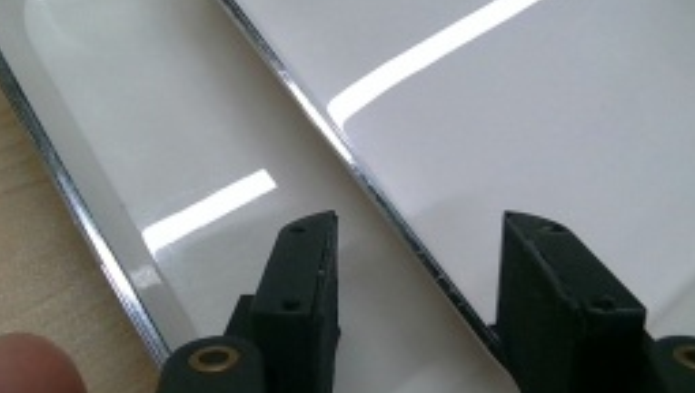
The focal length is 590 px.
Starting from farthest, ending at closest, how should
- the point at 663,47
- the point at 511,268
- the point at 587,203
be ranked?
1. the point at 663,47
2. the point at 587,203
3. the point at 511,268

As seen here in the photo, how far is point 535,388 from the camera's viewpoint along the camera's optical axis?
82mm

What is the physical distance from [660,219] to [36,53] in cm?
15.3

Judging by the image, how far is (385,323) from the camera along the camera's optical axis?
123 millimetres

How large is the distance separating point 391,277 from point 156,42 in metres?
0.073

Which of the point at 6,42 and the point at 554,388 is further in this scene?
the point at 6,42

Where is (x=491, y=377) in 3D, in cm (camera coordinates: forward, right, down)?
(12.3, 3.1, 3.9)

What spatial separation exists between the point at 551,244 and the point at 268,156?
67 millimetres

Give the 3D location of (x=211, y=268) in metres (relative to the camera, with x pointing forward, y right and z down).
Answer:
(0.119, -0.027, 0.015)

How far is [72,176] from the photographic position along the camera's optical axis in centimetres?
11.5

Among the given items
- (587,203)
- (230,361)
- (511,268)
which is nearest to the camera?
(230,361)

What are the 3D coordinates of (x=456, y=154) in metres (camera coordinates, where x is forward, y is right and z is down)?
(0.144, 0.027, -0.010)

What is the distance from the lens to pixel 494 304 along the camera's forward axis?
0.431 ft

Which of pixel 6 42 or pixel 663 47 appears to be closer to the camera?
pixel 6 42

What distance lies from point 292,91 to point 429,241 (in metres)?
0.045

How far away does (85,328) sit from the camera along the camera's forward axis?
0.357 ft

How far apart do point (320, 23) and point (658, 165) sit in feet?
0.319

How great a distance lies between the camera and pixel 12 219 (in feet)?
0.371

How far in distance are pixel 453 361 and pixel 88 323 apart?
7.2cm

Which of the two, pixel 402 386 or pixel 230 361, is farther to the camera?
pixel 402 386

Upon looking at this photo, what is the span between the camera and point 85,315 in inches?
4.32

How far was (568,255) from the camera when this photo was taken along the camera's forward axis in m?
0.083

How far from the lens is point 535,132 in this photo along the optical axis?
0.151m
